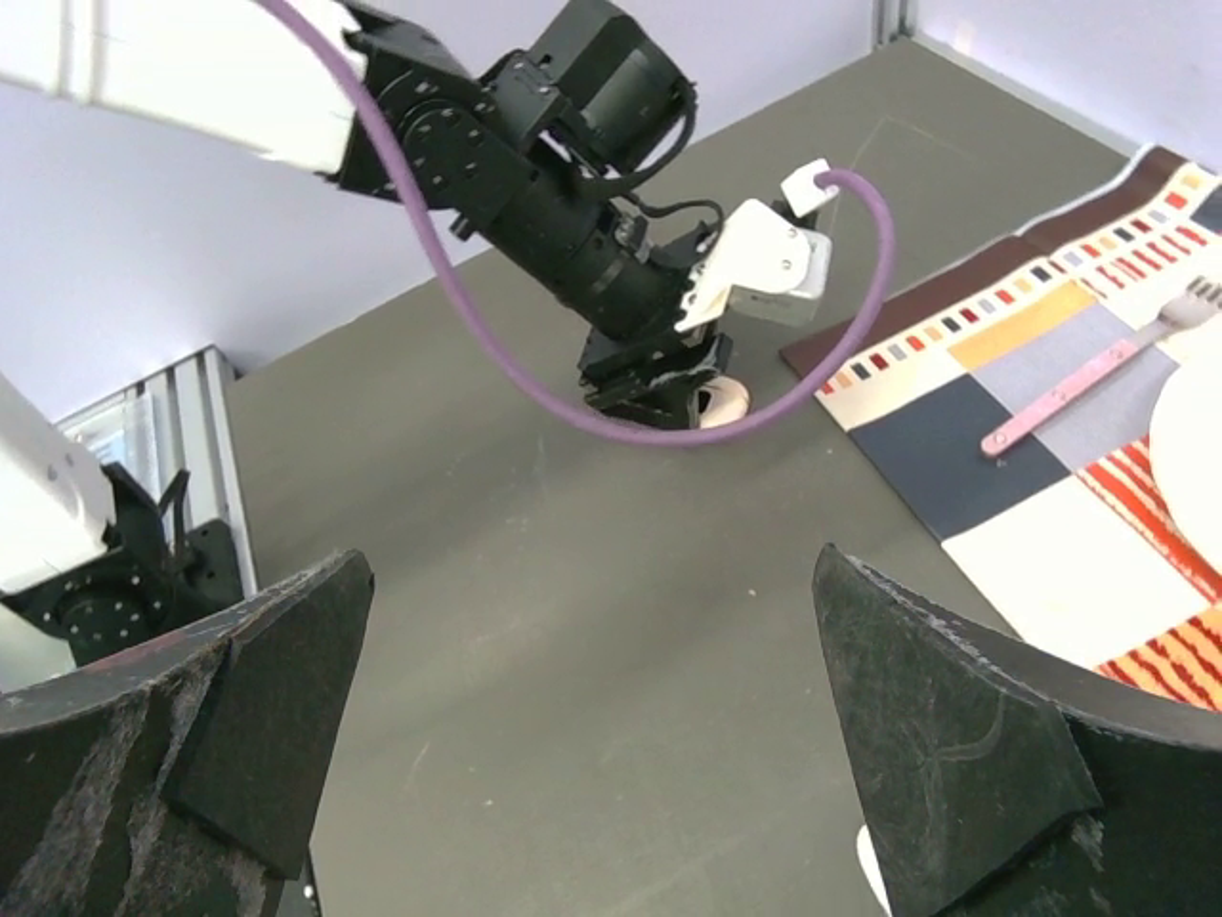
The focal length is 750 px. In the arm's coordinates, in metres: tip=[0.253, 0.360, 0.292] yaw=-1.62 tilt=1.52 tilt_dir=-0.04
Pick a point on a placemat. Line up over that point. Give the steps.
Placemat: at (1058, 526)
Where the gripper would land: (716, 837)
Error right in the picture ≈ 0.202 m
Error up in the picture ≈ 0.144 m
Picture right, in the arm's axes = (cos(yaw), sin(yaw)) = (cos(-1.62), sin(-1.62)) = (-0.049, -0.999)
Picture up, in the arm's axes = (-sin(yaw), cos(yaw)) = (0.999, -0.049)
Move = error right · picture right + error up · picture up = 0.202 · (-0.049, -0.999) + 0.144 · (0.999, -0.049) = (0.134, -0.209) m
Target = tip + move = (0.253, 0.360) + (0.134, -0.209) = (0.387, 0.151) m
Distance to move = √(0.134² + (-0.209)²) = 0.248 m
Lined up before moving (within 0.02 m)? 0.248 ≥ 0.02, so no
